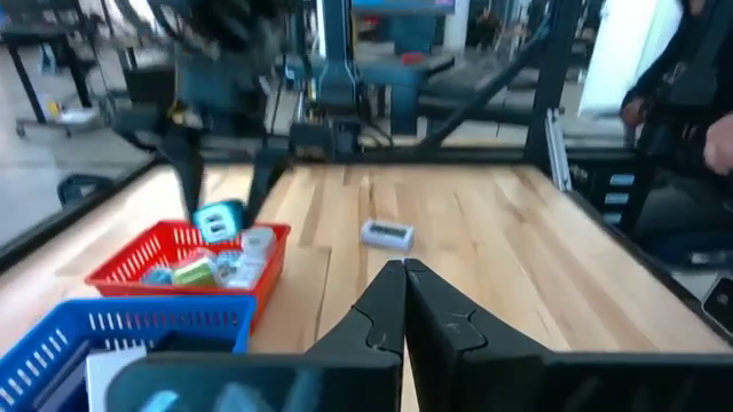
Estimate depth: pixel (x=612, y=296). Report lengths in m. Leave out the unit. 0.378
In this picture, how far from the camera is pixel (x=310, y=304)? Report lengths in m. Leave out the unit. 0.365
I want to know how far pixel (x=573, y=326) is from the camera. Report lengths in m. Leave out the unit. 0.340
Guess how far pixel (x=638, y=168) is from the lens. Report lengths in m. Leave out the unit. 0.700
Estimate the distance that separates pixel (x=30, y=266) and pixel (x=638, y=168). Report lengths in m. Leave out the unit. 0.953
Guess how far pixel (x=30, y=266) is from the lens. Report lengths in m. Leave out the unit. 0.418
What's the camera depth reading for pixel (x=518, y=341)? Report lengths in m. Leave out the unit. 0.061
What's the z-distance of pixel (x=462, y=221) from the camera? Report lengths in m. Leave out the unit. 0.516
